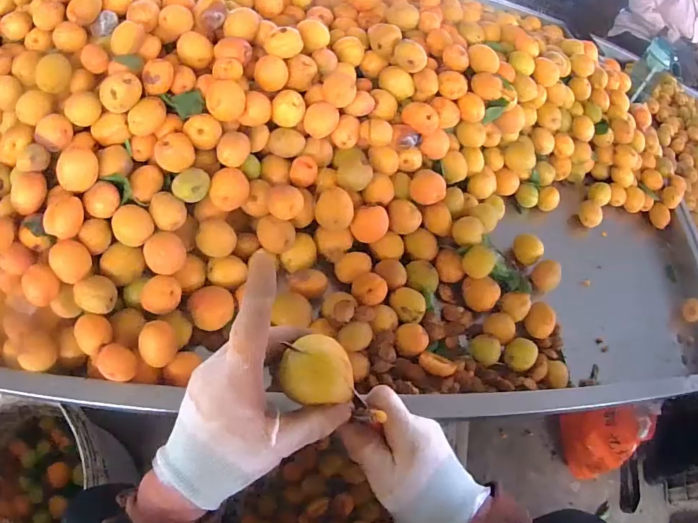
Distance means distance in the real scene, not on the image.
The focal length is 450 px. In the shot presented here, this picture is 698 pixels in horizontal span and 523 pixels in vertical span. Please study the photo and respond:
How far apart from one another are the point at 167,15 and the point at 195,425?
443mm

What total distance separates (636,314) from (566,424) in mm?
397

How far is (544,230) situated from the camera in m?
0.705

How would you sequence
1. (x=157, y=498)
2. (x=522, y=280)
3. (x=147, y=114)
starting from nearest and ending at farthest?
(x=157, y=498), (x=147, y=114), (x=522, y=280)

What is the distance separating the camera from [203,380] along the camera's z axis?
0.256 metres

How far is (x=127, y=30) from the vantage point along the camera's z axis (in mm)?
396

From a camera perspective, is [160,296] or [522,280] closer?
[160,296]

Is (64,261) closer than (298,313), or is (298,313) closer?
(64,261)

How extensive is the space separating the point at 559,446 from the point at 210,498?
35.52 inches

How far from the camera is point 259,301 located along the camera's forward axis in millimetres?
258

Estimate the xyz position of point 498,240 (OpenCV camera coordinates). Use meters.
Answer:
(0.233, -0.035, 0.666)

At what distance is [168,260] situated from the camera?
432 millimetres

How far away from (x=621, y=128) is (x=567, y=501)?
790 mm

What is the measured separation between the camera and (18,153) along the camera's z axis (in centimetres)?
36.8

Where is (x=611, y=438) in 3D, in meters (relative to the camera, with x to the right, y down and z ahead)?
(0.555, 0.341, 0.748)

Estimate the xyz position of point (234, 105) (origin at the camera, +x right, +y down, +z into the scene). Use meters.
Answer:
(-0.119, -0.171, 0.452)

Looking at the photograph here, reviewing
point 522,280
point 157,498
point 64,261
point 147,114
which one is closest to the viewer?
point 157,498

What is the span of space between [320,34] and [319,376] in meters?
0.428

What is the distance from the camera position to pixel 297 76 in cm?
50.2

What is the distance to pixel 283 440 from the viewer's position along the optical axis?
265mm

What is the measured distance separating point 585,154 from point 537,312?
354 mm

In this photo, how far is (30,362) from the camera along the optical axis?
0.366m
